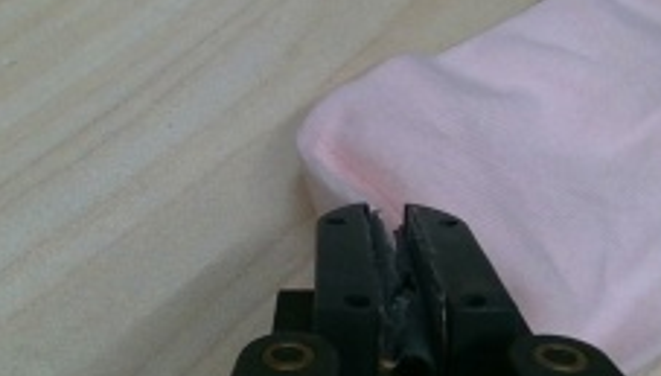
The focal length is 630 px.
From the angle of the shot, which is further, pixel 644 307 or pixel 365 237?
pixel 644 307

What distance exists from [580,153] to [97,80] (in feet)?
0.330

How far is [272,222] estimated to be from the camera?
125mm

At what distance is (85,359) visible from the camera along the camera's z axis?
0.365ft

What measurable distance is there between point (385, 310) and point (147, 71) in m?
0.078

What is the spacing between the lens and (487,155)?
0.122 meters

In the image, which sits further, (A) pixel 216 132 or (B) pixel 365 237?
(A) pixel 216 132

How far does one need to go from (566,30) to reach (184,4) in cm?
8.8

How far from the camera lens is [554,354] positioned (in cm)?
7.2

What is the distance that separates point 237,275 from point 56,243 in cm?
3.4

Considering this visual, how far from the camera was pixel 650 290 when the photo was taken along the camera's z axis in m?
0.133

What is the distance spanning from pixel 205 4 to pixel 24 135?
0.154ft

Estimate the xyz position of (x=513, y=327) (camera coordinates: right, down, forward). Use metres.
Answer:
(0.022, 0.017, 0.076)

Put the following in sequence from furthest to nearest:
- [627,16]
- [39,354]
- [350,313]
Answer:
1. [627,16]
2. [39,354]
3. [350,313]

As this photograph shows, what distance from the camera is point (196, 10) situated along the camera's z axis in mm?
140

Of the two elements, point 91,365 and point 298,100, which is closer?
point 91,365

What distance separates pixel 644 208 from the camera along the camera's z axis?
13.8cm

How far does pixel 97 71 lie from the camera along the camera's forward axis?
13.1 centimetres

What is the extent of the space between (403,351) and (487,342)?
1.3 cm

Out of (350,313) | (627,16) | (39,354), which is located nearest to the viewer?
(350,313)

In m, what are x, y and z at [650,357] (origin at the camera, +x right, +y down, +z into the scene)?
(0.066, 0.035, 0.127)

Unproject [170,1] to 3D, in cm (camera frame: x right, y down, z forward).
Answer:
(-3.5, -4.0, 14.0)

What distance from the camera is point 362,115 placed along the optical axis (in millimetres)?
119
